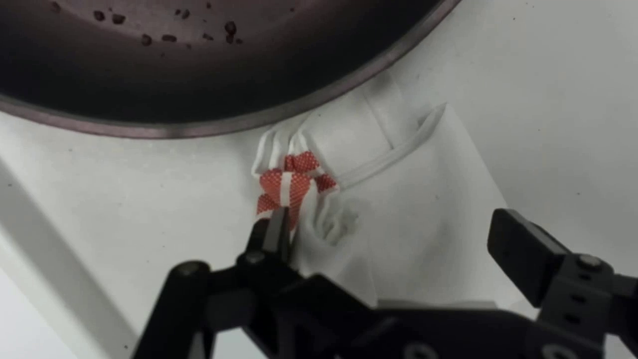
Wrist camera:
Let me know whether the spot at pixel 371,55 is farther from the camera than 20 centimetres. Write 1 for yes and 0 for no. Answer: 0
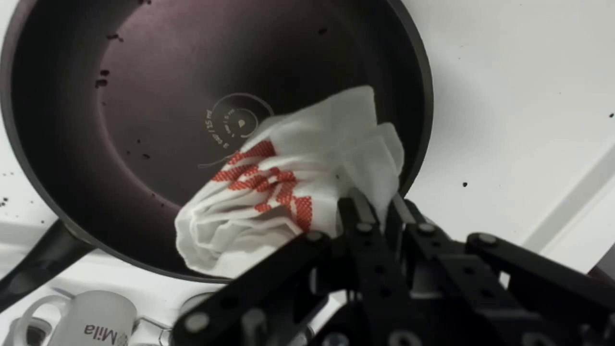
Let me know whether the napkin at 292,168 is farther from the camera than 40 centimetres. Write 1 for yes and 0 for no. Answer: 0
